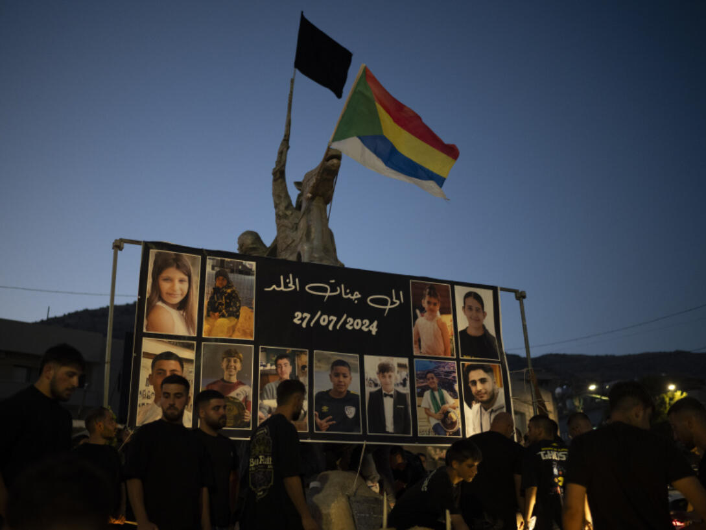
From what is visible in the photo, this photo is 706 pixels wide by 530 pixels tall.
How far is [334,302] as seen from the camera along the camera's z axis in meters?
9.23

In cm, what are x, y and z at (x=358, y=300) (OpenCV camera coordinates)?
(8, 51, 939)

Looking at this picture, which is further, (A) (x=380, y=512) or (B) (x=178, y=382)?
(A) (x=380, y=512)

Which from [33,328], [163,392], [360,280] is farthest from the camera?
[33,328]

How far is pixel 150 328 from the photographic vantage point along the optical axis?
7.97m

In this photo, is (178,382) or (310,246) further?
(310,246)

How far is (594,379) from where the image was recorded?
69.9 meters

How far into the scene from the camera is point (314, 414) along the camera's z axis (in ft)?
28.0

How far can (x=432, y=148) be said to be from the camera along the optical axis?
10.6 metres

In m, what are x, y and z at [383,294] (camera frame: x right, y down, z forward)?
(0.45, 0.43, 9.60)

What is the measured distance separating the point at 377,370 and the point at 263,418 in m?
1.88

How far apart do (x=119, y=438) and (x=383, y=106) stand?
20.6 ft

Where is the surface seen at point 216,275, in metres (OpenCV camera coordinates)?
(-1.80, 0.14, 8.58)

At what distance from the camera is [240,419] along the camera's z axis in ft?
26.3

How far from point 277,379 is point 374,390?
4.62 feet

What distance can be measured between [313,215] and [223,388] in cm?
378

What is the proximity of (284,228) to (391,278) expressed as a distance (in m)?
2.46

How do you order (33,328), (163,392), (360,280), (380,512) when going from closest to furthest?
(163,392)
(380,512)
(360,280)
(33,328)

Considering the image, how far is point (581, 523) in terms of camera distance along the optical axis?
3.43 meters

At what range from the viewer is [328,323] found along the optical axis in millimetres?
9058

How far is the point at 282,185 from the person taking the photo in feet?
37.6

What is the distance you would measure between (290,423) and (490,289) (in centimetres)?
659

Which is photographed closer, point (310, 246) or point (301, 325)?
point (301, 325)
